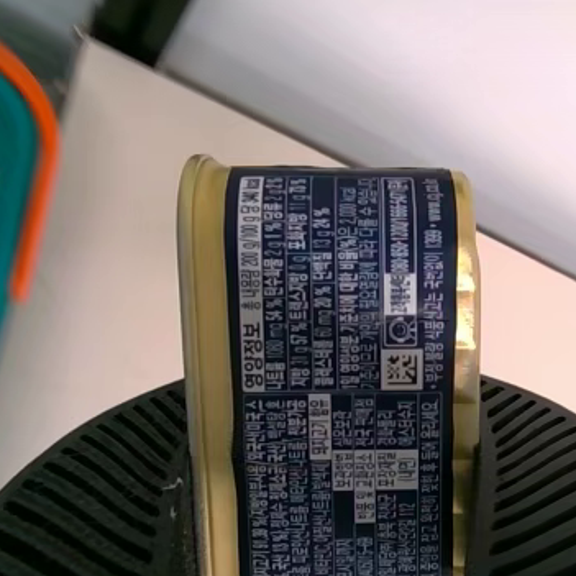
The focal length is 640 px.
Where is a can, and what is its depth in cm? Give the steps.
Position in the image: (330, 279)
Opposite edges: (189, 413), (477, 395)
Size in pixels = √((477 - 189)² + (413 - 395)²) = 289 px
True size ≈ 4.7 cm
Depth = focal length · true size / size in pixels = 640 · 4.7 / 289 = 10.4 cm
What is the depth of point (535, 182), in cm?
51.9
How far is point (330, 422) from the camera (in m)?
0.104
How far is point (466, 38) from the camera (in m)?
0.391
